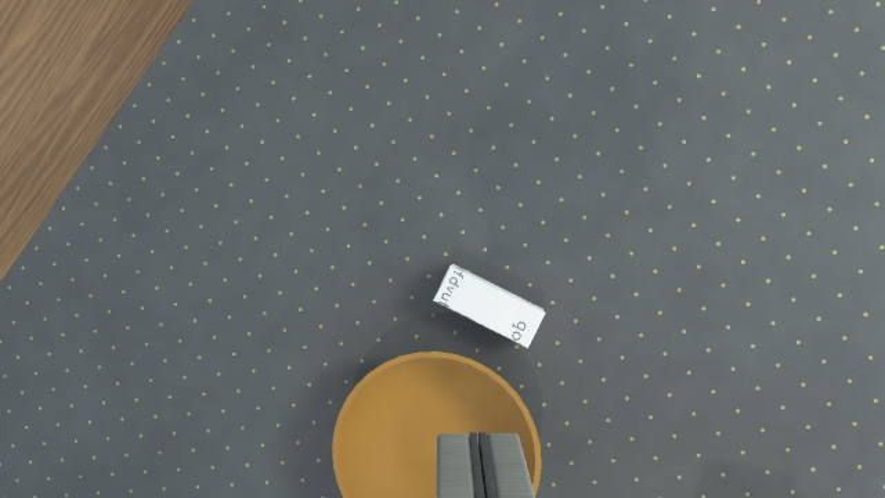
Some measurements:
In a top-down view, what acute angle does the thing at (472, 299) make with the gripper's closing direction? Approximately 27°.
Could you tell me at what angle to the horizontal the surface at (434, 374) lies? Approximately 40°.
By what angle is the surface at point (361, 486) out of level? Approximately 58°.
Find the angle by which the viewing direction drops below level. Approximately 83°.
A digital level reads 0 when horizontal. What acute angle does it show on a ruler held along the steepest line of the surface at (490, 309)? Approximately 0°.
